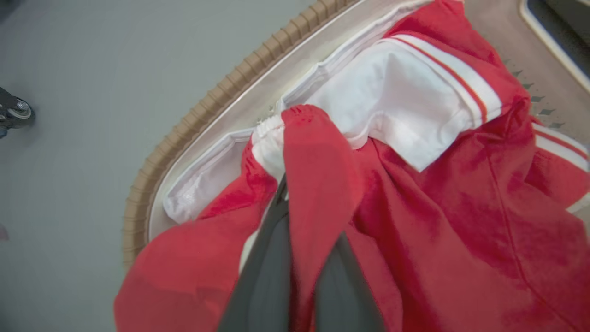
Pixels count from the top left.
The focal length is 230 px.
[INFO] pixel (442, 160) depth: 150 mm
[INFO] pixel (68, 94) depth beyond the brown-rimmed white plastic lattice basket at (184, 142): 155 mm
[INFO] foreground pick, pixel (98, 77) vs pixel (518, 260): pixel (518, 260)
[INFO] pixel (172, 141) vs pixel (90, 97) nearer: pixel (172, 141)
[INFO] depth of pixel (177, 213): 132 mm
